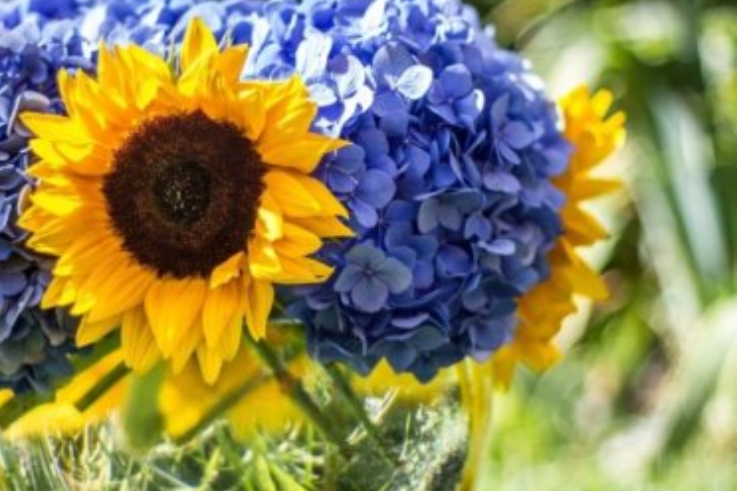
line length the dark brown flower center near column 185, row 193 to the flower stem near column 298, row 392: 101 mm
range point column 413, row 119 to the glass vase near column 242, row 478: 164 mm
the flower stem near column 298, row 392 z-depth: 1029 mm
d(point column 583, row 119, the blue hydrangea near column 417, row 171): 155 mm
